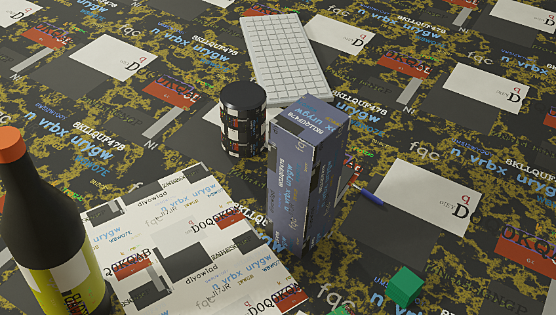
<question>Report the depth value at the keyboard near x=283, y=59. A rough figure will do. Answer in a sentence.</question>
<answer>I'd say 41 in.</answer>
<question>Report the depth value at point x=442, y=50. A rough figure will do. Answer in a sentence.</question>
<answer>I'd say 44 in.</answer>
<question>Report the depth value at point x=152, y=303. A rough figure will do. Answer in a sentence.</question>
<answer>I'd say 27 in.</answer>
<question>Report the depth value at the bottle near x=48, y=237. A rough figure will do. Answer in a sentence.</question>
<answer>I'd say 20 in.</answer>
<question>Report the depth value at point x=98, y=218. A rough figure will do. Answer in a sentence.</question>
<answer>I'd say 31 in.</answer>
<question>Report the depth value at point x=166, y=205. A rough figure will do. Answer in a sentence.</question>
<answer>I'd say 31 in.</answer>
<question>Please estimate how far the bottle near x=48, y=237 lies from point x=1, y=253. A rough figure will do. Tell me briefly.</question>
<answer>Approximately 11 in.</answer>
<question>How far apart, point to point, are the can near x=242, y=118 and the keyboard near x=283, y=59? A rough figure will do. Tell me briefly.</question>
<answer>Estimated: 11 in.</answer>
